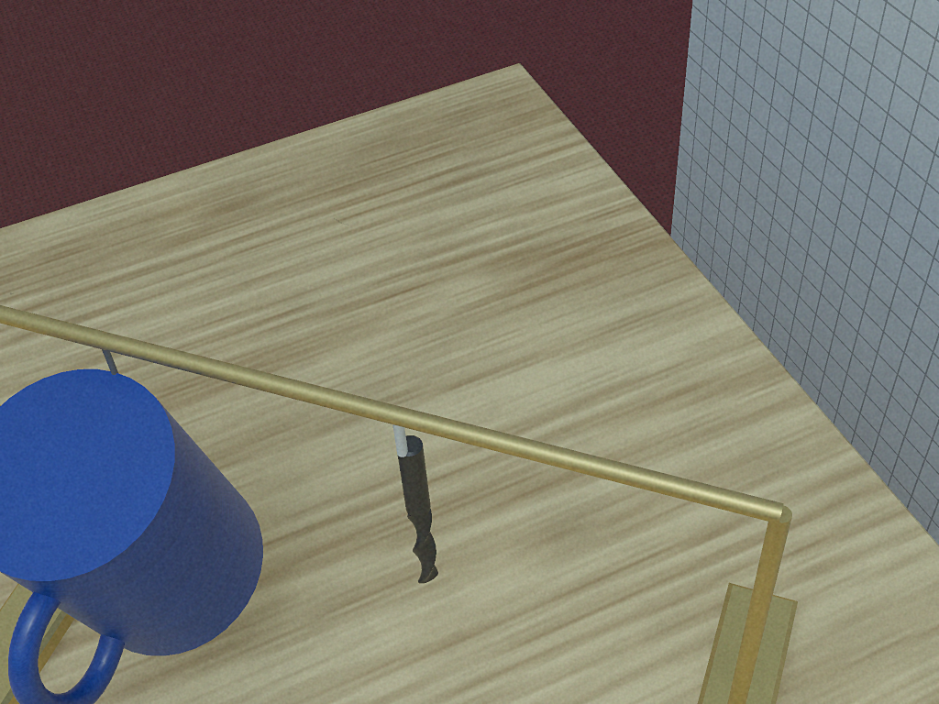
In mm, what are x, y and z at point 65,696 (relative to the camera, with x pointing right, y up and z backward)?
(-148, -126, -454)

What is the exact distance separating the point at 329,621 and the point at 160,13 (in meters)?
2.306

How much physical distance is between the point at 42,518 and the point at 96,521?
0.064 ft

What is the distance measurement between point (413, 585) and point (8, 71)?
2243mm

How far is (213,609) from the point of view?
0.478 meters

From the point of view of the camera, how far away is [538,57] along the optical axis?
8.015 ft

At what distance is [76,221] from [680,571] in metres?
0.418

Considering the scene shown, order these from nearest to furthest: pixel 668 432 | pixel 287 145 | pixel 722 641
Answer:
pixel 722 641, pixel 668 432, pixel 287 145

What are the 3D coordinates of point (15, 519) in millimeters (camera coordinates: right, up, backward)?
(-153, -56, -418)

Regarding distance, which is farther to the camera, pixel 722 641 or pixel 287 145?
pixel 287 145

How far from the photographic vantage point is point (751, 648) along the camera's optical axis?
1.371 feet

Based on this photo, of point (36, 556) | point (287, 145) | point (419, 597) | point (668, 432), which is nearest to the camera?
point (36, 556)

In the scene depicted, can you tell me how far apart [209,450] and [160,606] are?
0.177 meters

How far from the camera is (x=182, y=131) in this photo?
2.341 meters

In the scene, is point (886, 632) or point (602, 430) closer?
point (886, 632)

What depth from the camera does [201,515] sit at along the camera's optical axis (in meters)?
0.443

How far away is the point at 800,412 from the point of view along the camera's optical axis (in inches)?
24.31

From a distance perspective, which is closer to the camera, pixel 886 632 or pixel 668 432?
pixel 886 632

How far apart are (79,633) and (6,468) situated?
0.505 feet

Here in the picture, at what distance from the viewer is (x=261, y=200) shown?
0.747 metres

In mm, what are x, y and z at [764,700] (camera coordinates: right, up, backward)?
(120, -142, -504)

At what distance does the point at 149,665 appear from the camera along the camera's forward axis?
542 mm

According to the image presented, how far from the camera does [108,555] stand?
407 mm
